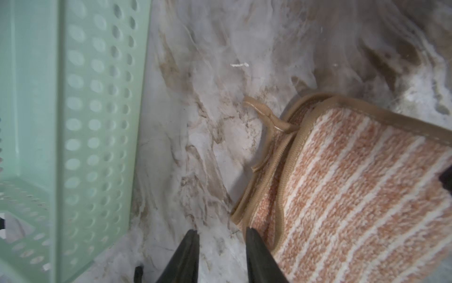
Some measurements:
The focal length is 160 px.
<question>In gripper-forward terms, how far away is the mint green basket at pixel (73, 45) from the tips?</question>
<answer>59 mm.</answer>
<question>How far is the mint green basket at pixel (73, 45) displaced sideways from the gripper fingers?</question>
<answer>Left: 100 mm.</answer>
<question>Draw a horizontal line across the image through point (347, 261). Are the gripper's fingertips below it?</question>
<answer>No.</answer>
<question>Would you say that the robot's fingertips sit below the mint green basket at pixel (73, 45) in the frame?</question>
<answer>Yes.</answer>
